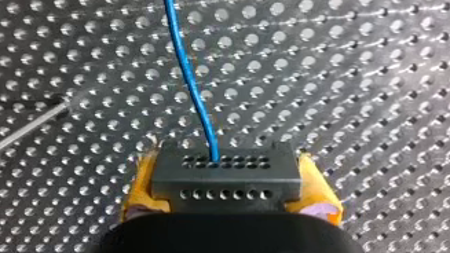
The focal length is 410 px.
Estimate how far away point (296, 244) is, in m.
0.076
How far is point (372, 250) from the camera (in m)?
0.349
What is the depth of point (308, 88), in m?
0.310
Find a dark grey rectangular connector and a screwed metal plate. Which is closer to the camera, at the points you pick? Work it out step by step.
Dark grey rectangular connector: at (247, 183), depth ≈ 11.3 cm
Screwed metal plate: at (346, 30), depth ≈ 29.2 cm
Comparison: 11.3 < 29.2
Answer: dark grey rectangular connector
